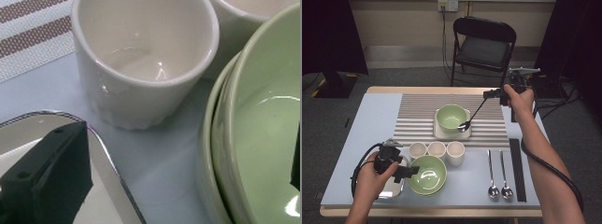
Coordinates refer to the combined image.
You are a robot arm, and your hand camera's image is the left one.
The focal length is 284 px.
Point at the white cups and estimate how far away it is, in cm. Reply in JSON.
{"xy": [145, 48], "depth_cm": 17.9}
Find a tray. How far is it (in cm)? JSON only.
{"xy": [103, 159], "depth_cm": 14.2}
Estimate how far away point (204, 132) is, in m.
0.113
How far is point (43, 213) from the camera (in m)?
0.067
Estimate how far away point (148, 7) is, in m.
0.148
